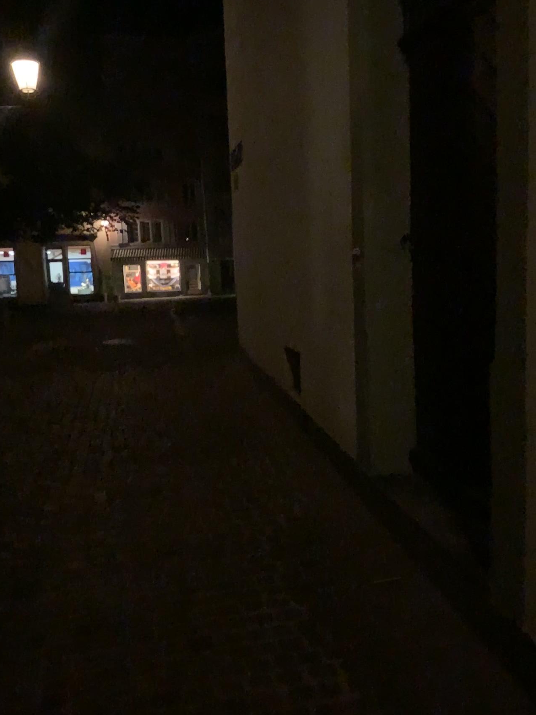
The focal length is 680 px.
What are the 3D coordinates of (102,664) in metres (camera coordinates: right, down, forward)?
(-0.60, 1.11, 2.48)

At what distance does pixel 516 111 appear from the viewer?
2047 mm

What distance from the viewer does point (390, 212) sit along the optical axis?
3.54 meters

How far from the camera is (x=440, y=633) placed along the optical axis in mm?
2523

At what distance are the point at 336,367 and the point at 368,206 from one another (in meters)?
1.09

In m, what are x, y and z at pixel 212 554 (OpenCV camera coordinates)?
(-0.26, 0.94, 3.27)

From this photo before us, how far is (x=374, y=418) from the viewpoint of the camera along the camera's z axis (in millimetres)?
3764

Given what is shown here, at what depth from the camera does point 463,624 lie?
256cm

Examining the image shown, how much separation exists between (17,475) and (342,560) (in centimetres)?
245

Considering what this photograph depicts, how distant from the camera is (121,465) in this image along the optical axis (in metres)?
4.59

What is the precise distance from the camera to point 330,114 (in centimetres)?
399

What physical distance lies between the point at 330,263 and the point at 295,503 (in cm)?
152

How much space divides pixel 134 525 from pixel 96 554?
1.10ft

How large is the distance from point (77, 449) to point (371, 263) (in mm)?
2659

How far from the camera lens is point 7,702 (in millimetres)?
2325

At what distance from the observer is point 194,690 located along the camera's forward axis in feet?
7.57

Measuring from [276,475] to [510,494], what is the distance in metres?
2.26

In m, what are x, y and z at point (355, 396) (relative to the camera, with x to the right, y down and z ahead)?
(0.51, 0.22, 3.90)
